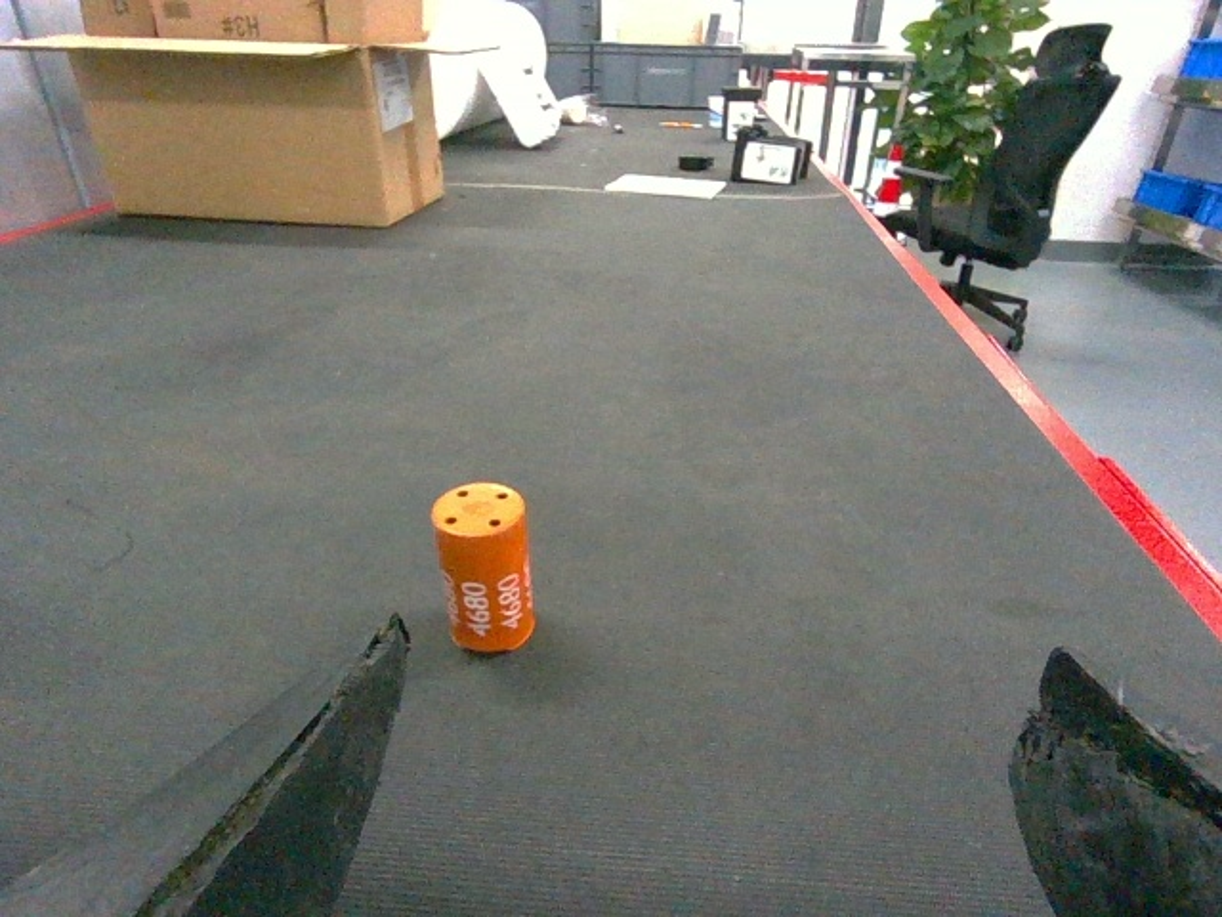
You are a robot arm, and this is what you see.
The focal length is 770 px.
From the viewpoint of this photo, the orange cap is 365 millimetres away.
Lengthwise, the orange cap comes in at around 87 millimetres.
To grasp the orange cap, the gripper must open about 42 millimetres.
